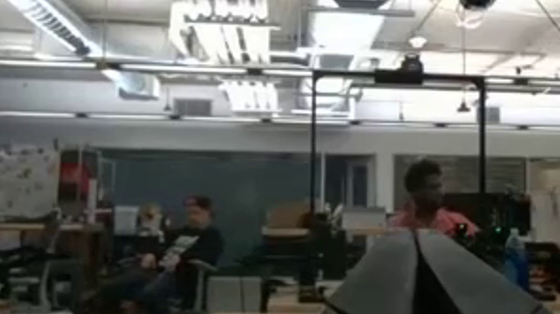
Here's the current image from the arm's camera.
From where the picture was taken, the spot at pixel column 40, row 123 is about 4.1m away.
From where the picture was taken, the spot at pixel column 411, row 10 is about 3.2m away.
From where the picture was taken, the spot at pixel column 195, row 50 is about 4.0m away.
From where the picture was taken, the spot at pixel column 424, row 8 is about 3.3m away.
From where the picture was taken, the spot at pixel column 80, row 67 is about 4.1m away.
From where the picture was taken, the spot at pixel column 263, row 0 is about 3.4m away.
